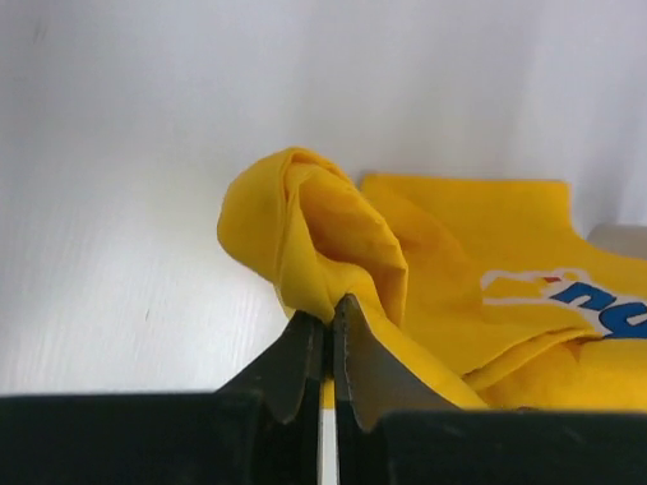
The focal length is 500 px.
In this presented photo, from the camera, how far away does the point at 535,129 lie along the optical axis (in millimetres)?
520

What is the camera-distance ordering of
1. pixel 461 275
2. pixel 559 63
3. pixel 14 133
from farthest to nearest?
pixel 559 63, pixel 461 275, pixel 14 133

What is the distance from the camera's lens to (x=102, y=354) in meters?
0.35

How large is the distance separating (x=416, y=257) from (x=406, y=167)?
0.269 ft

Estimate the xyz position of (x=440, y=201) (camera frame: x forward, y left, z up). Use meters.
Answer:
(0.469, -0.110, 0.039)

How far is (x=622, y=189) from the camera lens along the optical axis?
61.2cm

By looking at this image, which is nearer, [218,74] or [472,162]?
[218,74]

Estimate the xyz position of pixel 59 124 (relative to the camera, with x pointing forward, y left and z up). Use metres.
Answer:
(0.315, 0.168, 0.075)

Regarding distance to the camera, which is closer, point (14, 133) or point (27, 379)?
point (14, 133)

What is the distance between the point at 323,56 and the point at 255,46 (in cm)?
5.6

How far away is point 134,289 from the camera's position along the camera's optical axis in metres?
0.35

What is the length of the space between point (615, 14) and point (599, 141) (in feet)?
0.46

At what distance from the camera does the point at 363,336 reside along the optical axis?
0.11 meters

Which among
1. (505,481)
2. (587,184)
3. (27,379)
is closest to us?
(505,481)

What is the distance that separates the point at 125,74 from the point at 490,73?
332 mm

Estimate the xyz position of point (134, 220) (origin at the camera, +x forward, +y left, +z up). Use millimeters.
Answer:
(347, 131, 16)

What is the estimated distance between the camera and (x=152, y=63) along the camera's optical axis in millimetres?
334

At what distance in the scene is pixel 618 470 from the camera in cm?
3.0

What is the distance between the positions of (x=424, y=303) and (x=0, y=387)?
11.84 inches

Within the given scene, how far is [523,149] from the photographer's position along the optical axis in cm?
51.6

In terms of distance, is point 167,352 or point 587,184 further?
point 587,184

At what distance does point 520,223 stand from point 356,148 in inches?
8.15

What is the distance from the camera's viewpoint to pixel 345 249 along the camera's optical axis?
16.8 centimetres
